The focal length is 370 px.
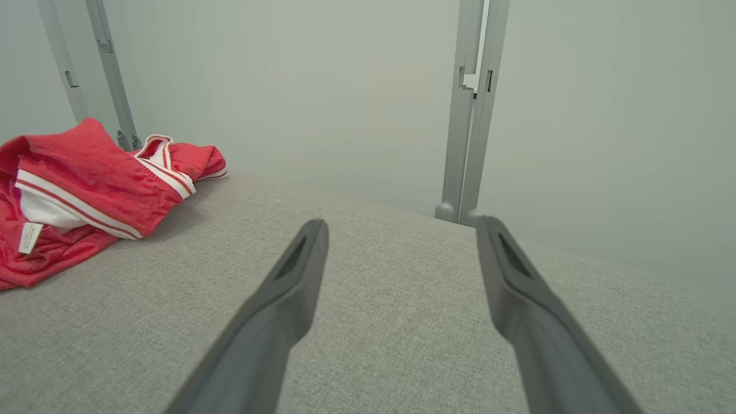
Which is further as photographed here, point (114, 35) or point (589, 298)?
point (114, 35)

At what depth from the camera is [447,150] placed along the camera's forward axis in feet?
2.341

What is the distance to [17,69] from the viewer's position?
2.497 ft

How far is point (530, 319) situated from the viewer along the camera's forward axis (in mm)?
74

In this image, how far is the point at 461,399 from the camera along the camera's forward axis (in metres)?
0.227

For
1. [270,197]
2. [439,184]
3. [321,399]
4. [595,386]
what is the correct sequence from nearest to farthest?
[595,386]
[321,399]
[270,197]
[439,184]

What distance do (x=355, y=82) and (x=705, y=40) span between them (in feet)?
1.831

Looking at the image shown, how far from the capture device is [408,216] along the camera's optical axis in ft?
1.523

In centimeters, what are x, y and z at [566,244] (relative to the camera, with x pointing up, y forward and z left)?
(-7.0, 67.1, -36.7)

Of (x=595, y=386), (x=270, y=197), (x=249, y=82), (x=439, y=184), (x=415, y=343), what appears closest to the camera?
(x=595, y=386)

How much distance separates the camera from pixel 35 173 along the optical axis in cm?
35.2

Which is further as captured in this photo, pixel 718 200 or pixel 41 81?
pixel 41 81

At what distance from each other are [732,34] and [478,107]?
35.4 cm

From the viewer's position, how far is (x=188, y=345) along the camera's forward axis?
0.891 feet

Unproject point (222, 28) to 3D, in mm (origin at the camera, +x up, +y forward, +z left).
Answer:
(410, 857, 333)

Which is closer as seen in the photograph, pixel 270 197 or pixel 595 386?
pixel 595 386

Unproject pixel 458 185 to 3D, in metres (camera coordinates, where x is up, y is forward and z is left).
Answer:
(0.042, 0.736, -0.180)

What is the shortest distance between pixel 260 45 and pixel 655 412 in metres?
0.881

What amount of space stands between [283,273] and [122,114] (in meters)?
1.336

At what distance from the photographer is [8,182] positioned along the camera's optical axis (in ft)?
1.262

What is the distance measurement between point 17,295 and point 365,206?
0.341 metres

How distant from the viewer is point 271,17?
2.562 feet

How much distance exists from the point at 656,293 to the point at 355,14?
2.093 feet
